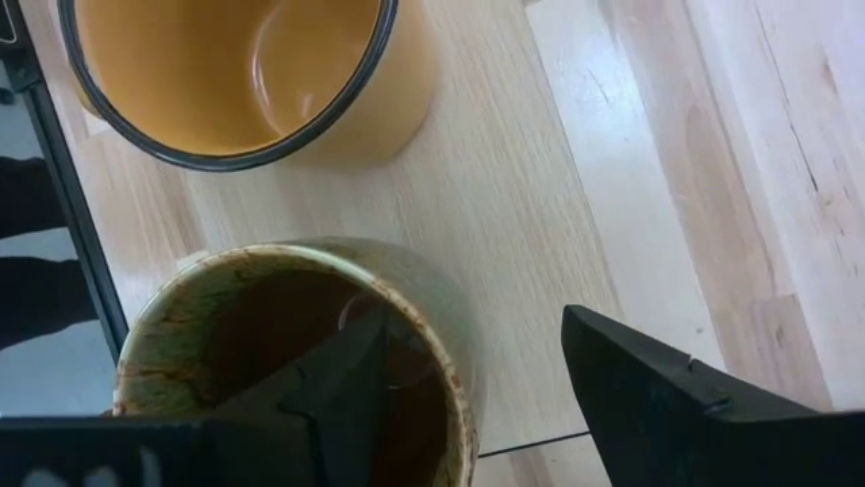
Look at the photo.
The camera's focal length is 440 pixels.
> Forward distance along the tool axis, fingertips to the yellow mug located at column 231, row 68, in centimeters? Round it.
about 13 cm
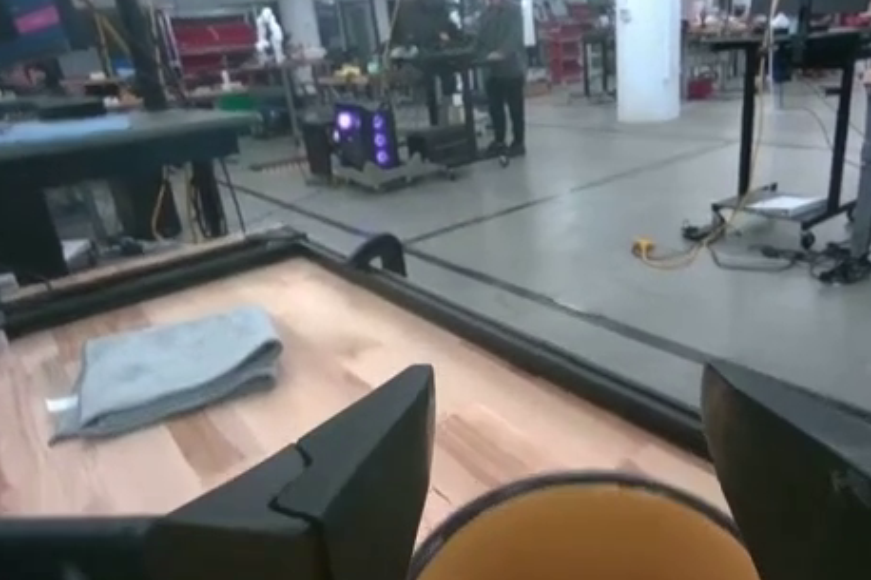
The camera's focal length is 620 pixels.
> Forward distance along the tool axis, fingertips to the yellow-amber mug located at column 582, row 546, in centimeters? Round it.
about 7 cm
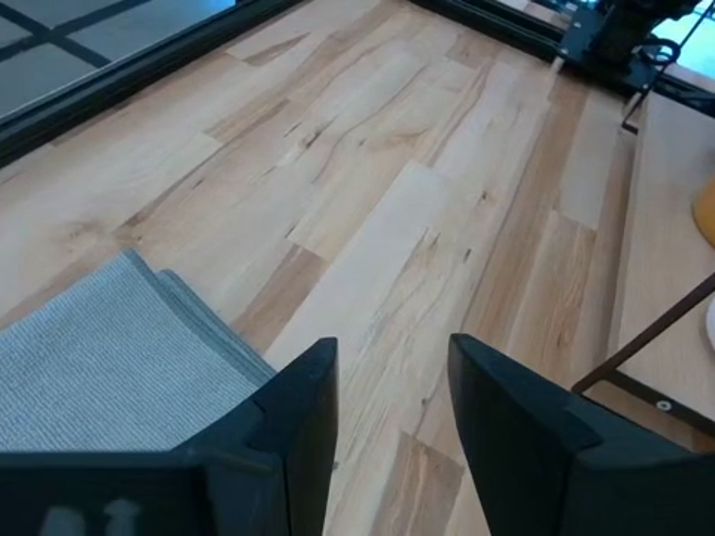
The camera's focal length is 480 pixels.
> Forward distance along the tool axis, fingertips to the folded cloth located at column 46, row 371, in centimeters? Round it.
about 10 cm
